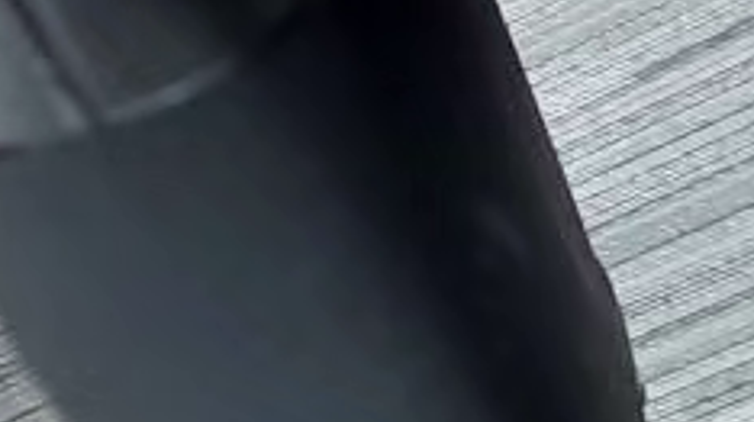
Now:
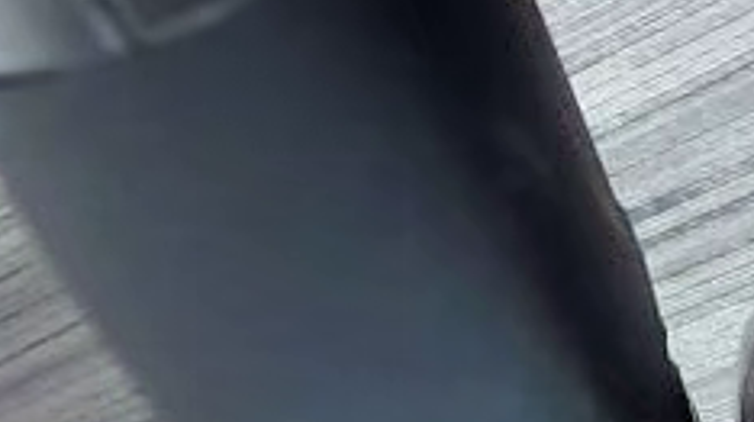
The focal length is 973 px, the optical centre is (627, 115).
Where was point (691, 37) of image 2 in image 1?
hidden
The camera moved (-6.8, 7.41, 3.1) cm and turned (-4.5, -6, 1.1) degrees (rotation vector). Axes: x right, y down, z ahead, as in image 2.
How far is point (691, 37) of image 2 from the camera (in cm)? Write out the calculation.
In image 1: hidden, so can't triangulate
Depth ≈ 62.9 cm
